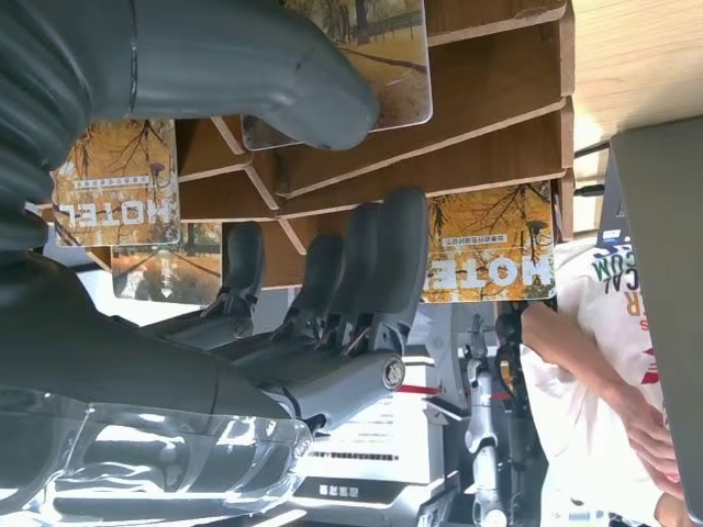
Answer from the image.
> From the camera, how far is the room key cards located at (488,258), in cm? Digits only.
16.8
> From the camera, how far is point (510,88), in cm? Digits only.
13.6
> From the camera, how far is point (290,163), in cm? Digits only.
17.0
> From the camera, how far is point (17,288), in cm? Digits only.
7.0
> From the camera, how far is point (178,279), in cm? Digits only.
20.5
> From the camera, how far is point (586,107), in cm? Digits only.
30.7
